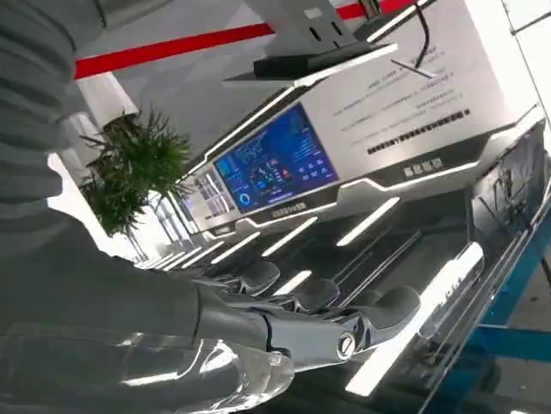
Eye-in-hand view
Operator: How far off is the point at (487, 37) from the point at (466, 109)? Use metres. Just the number.
Robot: 0.90
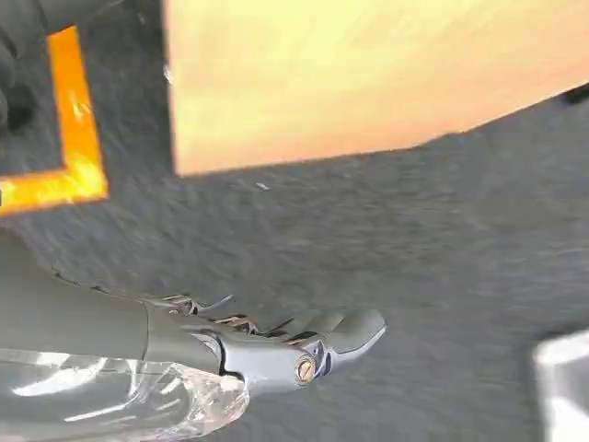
Operator: How far off is the point at (198, 176) from the point at (329, 293)? Use metres. Just the number.
Robot: 0.39
